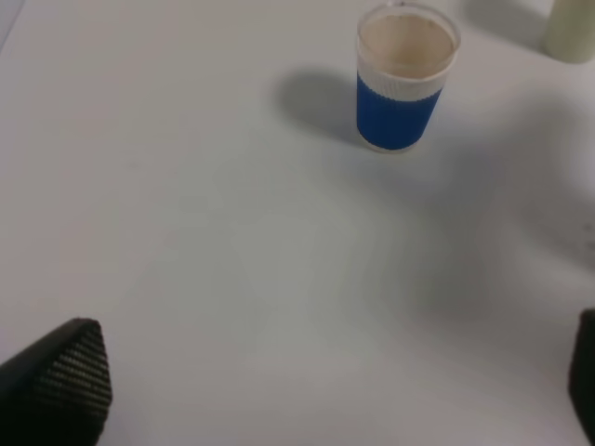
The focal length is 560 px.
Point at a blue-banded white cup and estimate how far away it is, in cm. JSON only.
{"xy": [400, 92], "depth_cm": 35.8}
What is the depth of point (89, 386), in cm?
9.1
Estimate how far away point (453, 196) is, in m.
0.403
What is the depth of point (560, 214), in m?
0.397
